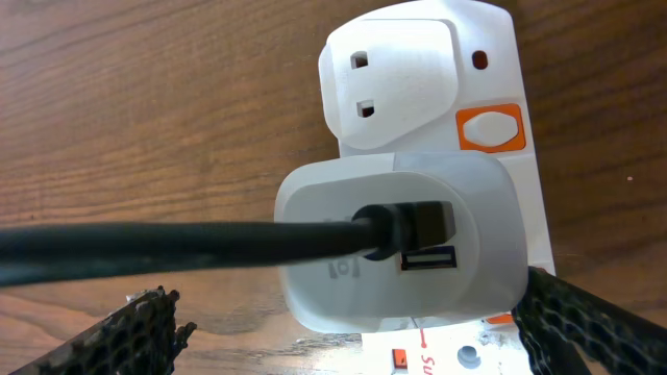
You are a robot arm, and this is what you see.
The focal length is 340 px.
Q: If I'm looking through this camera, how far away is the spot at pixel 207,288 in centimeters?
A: 17.5
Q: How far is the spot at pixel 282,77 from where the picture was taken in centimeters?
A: 16.4
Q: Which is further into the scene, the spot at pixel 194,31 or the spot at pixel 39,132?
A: spot at pixel 39,132
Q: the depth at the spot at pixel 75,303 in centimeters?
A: 21.0
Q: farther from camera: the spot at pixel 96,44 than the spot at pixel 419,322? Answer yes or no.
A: Yes.
